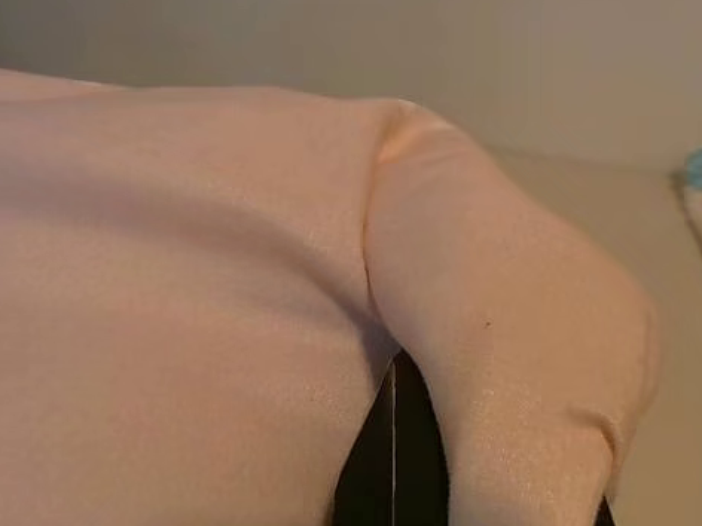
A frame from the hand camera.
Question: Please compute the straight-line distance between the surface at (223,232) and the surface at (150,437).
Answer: 1.7 inches

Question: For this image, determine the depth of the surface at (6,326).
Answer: 4.2 inches

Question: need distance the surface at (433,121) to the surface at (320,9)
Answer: 32.5 inches

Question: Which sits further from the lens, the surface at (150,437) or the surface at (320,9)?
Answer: the surface at (320,9)

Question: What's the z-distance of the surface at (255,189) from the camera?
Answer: 4.7 inches

